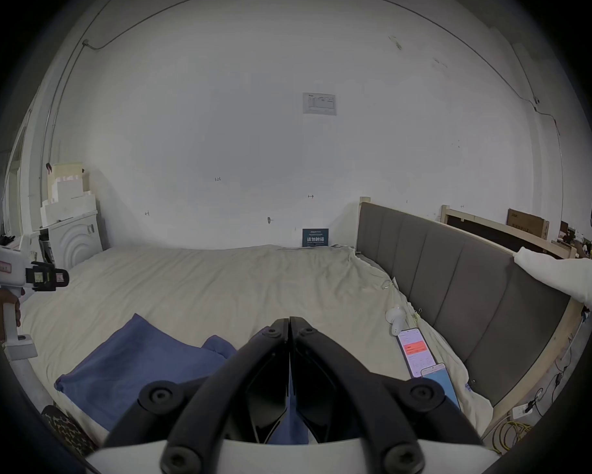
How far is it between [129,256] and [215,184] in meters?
0.80

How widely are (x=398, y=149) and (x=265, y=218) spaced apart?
106.9 centimetres

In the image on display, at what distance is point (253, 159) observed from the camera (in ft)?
3.55

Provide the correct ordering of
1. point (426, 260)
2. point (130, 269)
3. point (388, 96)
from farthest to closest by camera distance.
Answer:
point (388, 96), point (130, 269), point (426, 260)

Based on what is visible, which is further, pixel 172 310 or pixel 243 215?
pixel 243 215

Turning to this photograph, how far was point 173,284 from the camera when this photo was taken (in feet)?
2.21

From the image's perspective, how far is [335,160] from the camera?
3.642ft

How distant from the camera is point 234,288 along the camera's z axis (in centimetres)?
68.0

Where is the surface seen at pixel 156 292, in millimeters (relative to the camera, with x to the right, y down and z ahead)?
(-578, 226, 595)

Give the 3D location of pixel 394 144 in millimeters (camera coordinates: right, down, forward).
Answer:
(704, -657, 1088)

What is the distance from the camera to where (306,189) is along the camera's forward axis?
45.38 inches

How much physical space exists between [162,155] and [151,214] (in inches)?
17.67

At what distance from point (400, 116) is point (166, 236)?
6.423 ft

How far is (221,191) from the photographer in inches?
44.01

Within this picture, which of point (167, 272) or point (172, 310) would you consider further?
point (167, 272)

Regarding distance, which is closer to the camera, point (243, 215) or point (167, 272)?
point (167, 272)

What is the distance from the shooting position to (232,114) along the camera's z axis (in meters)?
0.98

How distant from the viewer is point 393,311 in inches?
19.31

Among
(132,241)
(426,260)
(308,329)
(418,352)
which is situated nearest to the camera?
(308,329)

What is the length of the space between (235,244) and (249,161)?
0.56 m

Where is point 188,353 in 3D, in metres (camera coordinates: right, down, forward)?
(-0.278, 0.301, 0.359)

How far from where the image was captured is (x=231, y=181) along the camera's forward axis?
3.632 ft

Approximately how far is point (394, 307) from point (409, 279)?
5.06 inches
